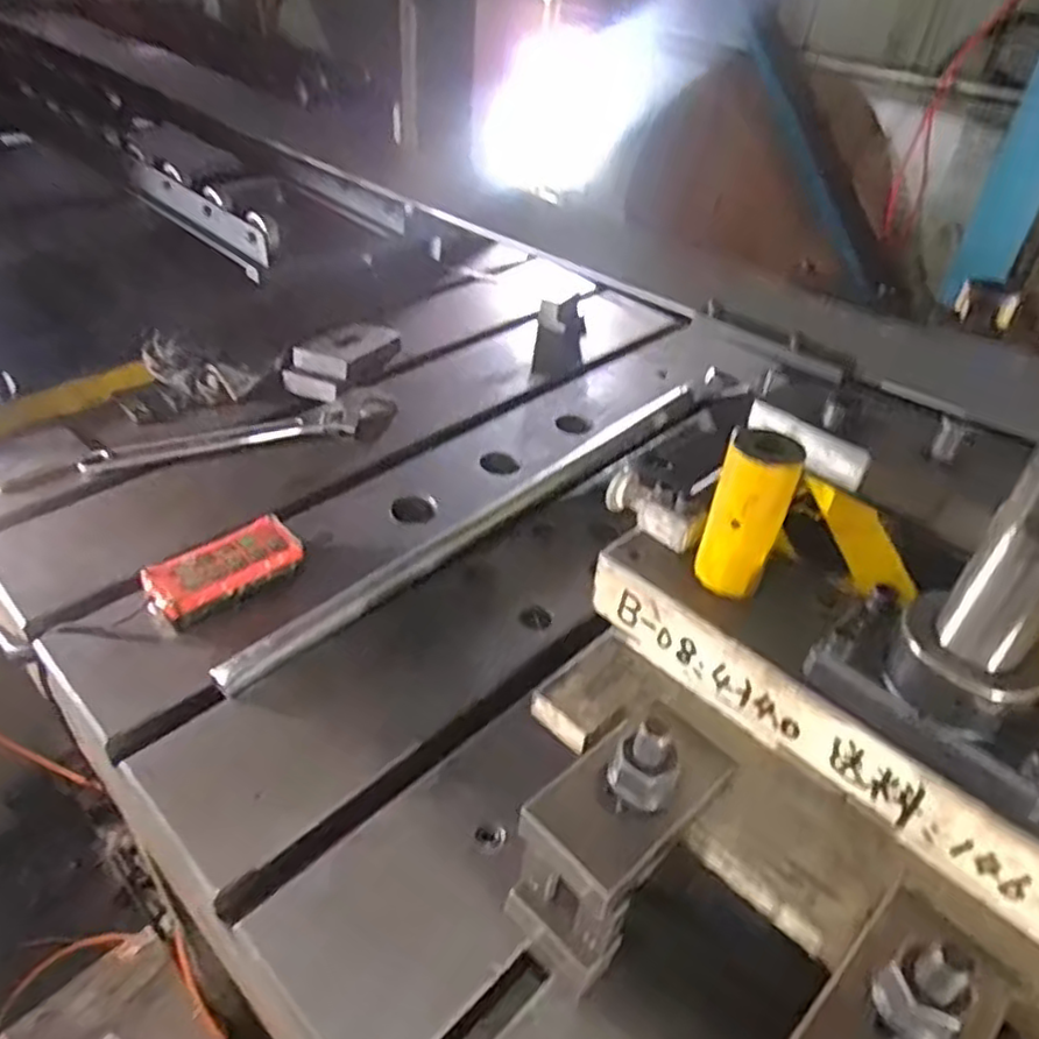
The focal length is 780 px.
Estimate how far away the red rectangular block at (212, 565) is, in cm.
88.0
